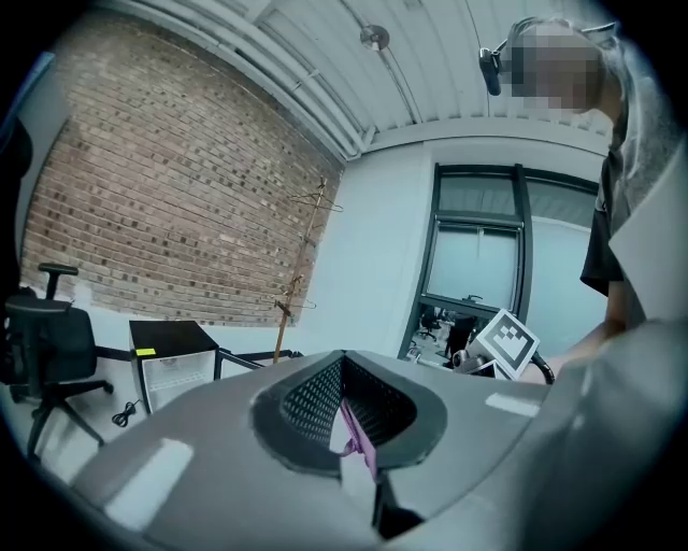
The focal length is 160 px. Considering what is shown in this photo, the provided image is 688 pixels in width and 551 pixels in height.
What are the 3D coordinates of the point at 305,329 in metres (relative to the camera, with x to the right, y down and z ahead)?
(-0.420, 0.638, 1.737)

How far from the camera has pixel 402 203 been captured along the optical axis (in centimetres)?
139.4

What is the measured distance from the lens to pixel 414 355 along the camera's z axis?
135.5 centimetres

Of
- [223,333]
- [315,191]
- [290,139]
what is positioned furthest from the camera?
[315,191]

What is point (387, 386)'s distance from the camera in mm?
67

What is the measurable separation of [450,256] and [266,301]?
5.889 feet

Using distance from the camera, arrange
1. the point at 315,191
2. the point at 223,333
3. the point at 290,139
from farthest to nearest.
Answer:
the point at 315,191
the point at 290,139
the point at 223,333

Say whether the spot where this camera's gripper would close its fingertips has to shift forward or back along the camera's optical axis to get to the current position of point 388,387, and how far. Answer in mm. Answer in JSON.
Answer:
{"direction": "back", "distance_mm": 44}

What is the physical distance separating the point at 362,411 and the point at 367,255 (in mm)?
1448

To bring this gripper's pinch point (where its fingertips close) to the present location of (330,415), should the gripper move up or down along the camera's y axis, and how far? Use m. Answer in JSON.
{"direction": "down", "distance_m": 0.038}

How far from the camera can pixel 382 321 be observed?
4.230ft

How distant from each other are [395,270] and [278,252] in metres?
1.08

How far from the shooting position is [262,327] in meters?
1.47

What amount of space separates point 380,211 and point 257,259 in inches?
48.52

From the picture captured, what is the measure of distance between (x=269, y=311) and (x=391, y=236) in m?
1.37

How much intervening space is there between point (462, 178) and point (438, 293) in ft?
4.30

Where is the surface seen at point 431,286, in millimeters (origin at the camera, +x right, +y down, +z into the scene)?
(814, 129, 1389)

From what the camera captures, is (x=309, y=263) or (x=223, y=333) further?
(x=309, y=263)

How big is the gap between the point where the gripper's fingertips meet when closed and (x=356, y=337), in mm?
1381

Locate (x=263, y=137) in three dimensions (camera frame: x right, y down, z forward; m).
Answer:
(-0.702, -1.200, 1.103)

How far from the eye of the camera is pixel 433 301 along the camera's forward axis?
1.31 metres

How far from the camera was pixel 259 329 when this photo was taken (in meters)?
1.44

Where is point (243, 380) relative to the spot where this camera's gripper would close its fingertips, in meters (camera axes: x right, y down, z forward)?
(-0.057, -0.001, -0.047)

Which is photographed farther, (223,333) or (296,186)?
(296,186)

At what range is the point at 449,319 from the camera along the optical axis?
1.25 m

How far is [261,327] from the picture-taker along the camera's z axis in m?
1.46

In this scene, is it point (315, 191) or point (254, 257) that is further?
point (315, 191)
